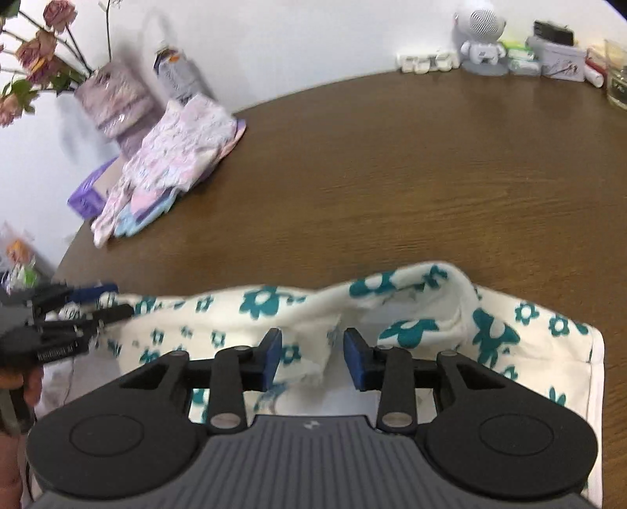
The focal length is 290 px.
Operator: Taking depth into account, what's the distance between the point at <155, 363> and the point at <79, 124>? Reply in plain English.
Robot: A straight line from the point at <155, 363> to the point at <79, 124> would be 33.7 inches long.
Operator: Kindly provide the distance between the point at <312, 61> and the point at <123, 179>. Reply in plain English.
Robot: The estimated distance from the point at <123, 179> to the point at <312, 61> is 15.3 inches.
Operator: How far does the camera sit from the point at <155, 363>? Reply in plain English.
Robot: The point at <155, 363> has a depth from the camera of 3.1 inches.
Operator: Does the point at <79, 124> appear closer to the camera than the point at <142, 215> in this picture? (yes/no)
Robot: No.
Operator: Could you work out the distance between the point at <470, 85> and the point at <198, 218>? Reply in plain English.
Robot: distance from the point at <470, 85> to the point at <198, 218> is roughly 16.1 inches
